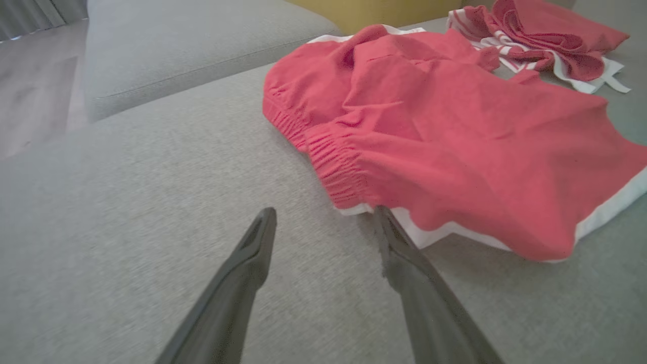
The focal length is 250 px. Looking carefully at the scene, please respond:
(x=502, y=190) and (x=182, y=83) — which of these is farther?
(x=182, y=83)

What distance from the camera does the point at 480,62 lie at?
0.244 meters

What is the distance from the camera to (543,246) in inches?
4.44

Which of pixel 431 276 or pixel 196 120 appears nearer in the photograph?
pixel 431 276

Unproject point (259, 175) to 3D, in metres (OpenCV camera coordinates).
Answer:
(-0.046, -0.013, 0.178)

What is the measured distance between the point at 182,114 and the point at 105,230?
140 millimetres

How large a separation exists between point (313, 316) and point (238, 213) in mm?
78

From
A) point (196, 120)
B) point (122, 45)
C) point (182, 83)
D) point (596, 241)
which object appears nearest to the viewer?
point (596, 241)

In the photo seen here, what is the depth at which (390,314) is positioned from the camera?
0.121 m

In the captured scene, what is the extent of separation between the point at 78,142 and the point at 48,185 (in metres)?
0.065

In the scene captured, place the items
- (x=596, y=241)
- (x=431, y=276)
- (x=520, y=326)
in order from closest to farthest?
(x=431, y=276) < (x=520, y=326) < (x=596, y=241)

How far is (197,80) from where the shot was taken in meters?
0.439

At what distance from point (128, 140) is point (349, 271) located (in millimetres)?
231

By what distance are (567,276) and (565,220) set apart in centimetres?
3.2

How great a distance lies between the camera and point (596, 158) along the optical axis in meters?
0.159

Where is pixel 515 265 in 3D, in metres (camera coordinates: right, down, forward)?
(0.107, 0.041, 0.135)

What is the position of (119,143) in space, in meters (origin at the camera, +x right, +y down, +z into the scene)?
(-0.188, -0.045, 0.221)

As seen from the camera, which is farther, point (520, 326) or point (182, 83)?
point (182, 83)

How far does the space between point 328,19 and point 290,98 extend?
0.563 m

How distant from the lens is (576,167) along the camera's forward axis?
15.5cm

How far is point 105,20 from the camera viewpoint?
2.132 ft

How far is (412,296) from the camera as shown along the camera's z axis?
0.236 feet

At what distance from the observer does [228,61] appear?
17.99 inches
